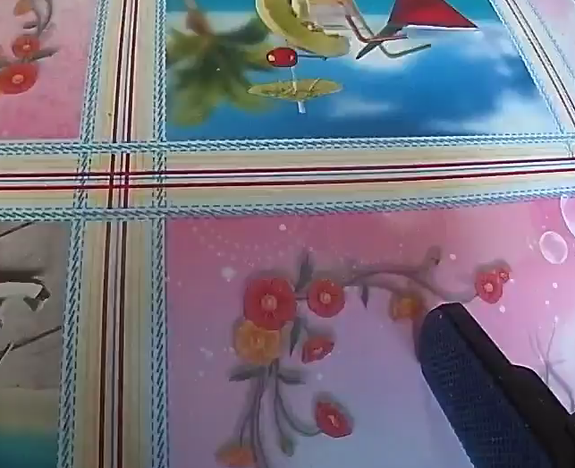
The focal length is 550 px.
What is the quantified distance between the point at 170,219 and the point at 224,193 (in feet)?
0.048

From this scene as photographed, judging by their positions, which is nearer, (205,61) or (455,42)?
(205,61)

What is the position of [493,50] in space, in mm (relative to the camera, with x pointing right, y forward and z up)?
(73, 173, 59)

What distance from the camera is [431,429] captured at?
0.112 meters

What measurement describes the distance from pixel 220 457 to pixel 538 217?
0.103m

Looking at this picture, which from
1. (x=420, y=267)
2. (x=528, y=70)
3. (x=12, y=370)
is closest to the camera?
(x=12, y=370)

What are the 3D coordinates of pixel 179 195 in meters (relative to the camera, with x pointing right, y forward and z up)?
(-0.026, 0.130, 0.009)

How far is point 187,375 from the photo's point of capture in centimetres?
11.0

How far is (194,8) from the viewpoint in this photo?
0.529ft

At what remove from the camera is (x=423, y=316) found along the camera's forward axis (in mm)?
125

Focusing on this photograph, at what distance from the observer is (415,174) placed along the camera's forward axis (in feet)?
0.470

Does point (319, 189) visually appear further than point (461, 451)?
Yes

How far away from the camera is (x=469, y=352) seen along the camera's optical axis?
0.095 metres

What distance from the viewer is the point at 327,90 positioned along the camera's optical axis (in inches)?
6.01

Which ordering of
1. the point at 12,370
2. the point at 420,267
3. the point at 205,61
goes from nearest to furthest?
the point at 12,370 → the point at 420,267 → the point at 205,61

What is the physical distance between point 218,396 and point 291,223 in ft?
0.146

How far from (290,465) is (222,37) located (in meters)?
0.120

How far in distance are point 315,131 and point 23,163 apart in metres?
0.077

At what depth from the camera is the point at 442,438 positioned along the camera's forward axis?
0.111 m

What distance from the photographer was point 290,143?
0.142 m

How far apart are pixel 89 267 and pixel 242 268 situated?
34mm

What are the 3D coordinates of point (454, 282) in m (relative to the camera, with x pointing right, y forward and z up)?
(0.041, 0.130, -0.013)

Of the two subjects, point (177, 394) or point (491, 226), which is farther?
point (491, 226)
